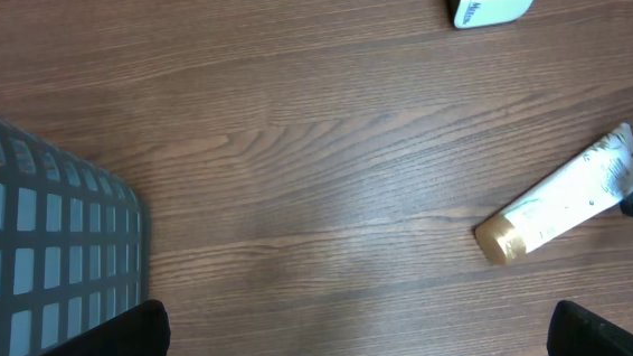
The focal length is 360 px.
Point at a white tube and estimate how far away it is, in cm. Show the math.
Location: (600, 176)
Edges: (548, 177), (580, 222)
Span in the image = sqrt((580 - 548)^2 + (222 - 177)^2) = 55 px
Physical span ≈ 5.6 cm
Distance from the camera = focal length * physical span / span in the image = 360 * 5.6 / 55 = 36.7 cm
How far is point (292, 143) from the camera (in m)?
0.411
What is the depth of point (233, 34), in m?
0.427
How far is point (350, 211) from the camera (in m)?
0.403
